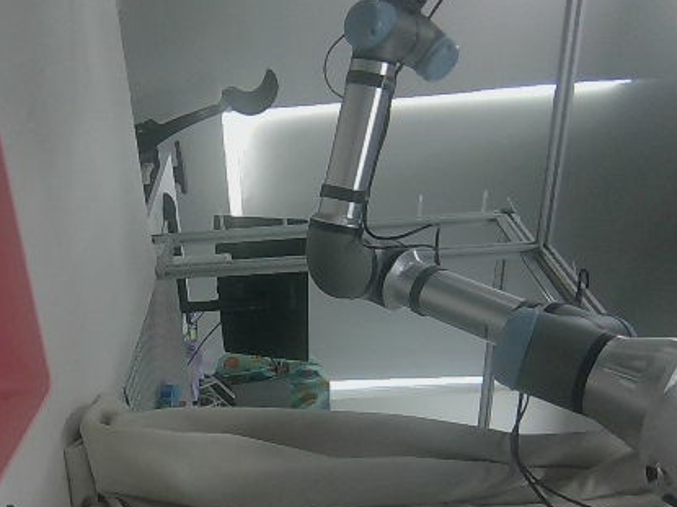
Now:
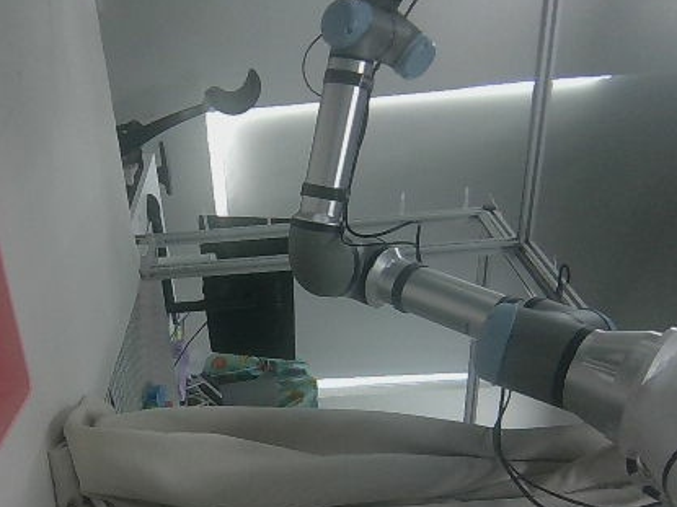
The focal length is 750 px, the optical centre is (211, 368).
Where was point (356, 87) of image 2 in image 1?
[378, 88]
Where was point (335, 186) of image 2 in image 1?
[354, 188]
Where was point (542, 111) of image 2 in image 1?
[563, 114]
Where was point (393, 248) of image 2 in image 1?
[412, 251]
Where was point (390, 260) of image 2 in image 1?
[408, 262]
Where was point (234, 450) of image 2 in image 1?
[249, 451]
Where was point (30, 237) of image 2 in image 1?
[49, 235]
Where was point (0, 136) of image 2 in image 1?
[22, 133]
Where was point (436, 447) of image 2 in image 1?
[453, 451]
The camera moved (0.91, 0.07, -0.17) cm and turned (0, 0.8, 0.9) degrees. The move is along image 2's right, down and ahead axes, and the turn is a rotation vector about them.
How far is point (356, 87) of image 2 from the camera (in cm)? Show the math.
In image 1: (378, 88)
Lens distortion: small
With the camera's turn undone = (378, 88) rotated by (0, -0.8, -0.9) degrees = (363, 86)
Parallax in x = 363 - 356 = 7 px, too small to triangulate
Depth by eye ≈ 122.5 cm
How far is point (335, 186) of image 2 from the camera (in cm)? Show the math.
In image 1: (354, 188)
Lens distortion: small
With the camera's turn undone = (354, 188) rotated by (0, -0.8, -0.9) degrees = (340, 186)
Parallax in x = 340 - 335 = 5 px, too small to triangulate
Depth by eye ≈ 126.4 cm
